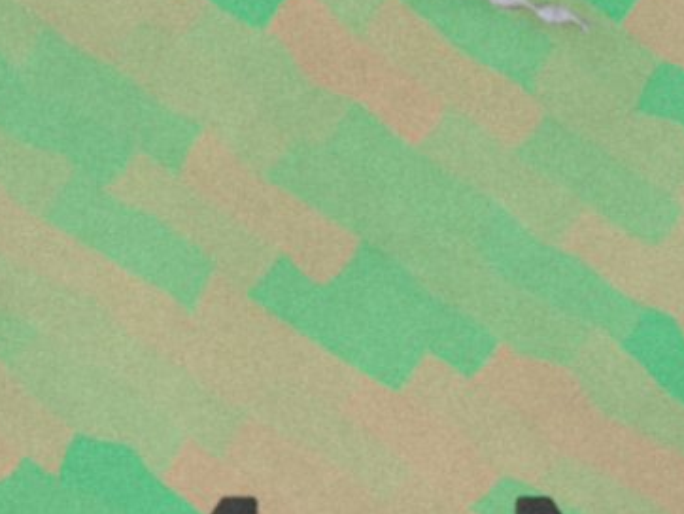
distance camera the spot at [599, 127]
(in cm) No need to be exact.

about 28 centimeters

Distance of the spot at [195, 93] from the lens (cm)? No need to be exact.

about 28 centimeters

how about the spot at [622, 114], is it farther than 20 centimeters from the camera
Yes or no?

yes

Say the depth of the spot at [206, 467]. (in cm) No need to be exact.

about 29 centimeters

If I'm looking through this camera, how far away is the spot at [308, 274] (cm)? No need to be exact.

about 29 centimeters

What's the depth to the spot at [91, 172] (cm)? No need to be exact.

about 29 centimeters

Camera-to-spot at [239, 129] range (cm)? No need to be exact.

about 28 centimeters

